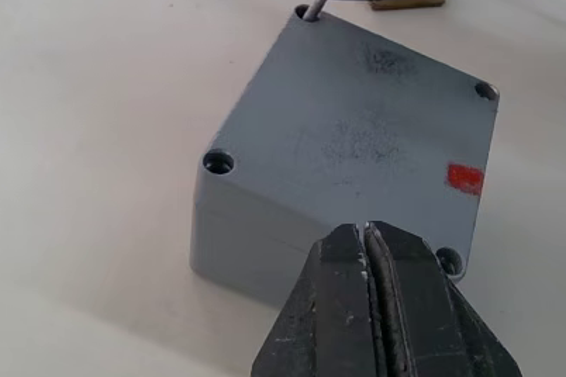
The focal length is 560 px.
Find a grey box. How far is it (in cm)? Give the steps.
Location: (351, 127)
Opposite edges: (222, 127), (471, 230)
Size in the image = sqrt((471 - 222)^2 + (230 - 127)^2) = 269 px
Physical size: about 6.7 cm
Distance = focal length * physical size / size in the image = 560 * 6.7 / 269 = 13.9 cm
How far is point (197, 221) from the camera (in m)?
0.146
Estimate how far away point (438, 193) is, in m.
0.142
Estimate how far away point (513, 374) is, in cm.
6.4
